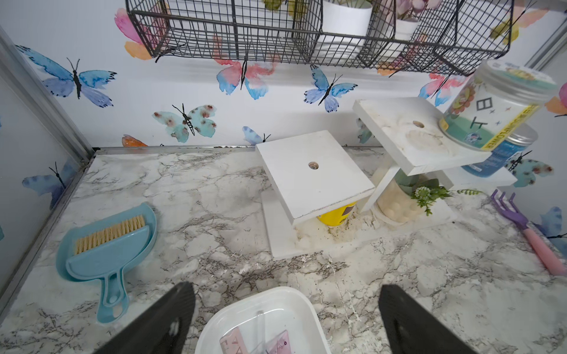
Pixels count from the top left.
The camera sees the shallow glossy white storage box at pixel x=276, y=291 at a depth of 0.298 m.
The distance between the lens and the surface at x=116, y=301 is 0.288 m.
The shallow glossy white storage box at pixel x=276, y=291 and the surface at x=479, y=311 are 0.391 m apart.
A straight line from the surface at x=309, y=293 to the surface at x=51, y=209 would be 0.549 m long.
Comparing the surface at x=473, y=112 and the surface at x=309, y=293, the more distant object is the surface at x=309, y=293.
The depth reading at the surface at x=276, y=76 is 0.464 m.
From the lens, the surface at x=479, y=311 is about 0.370 m away.
